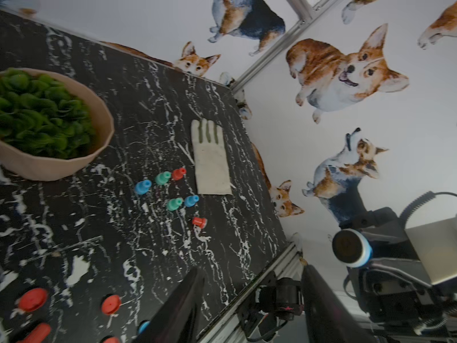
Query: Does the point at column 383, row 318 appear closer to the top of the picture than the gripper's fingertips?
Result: No.
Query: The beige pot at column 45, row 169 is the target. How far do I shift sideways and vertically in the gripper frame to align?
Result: 11.6 inches left; 1.5 inches down.
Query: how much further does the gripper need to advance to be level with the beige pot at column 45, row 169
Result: Roughly 7.0 inches.
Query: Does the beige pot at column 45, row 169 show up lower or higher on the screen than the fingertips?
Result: Higher.
